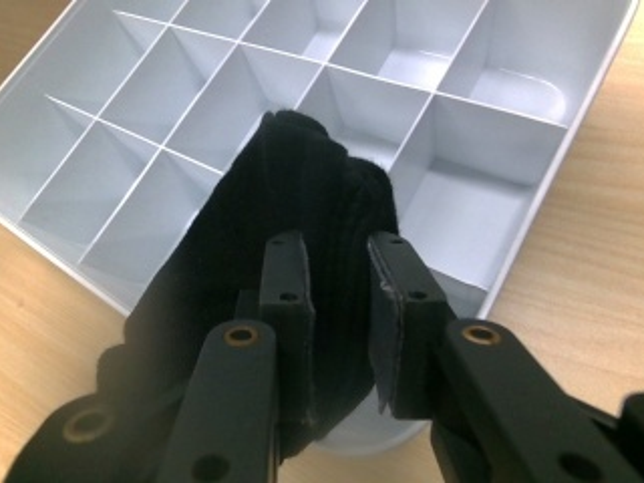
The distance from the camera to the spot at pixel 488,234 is 24 cm.
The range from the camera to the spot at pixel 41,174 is 30 cm.
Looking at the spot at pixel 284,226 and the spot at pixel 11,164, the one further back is the spot at pixel 11,164.
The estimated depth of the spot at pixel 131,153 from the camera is 29 cm.
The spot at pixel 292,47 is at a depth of 31 cm.
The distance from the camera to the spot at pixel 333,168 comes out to 11 cm.
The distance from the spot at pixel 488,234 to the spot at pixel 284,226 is 16 cm.
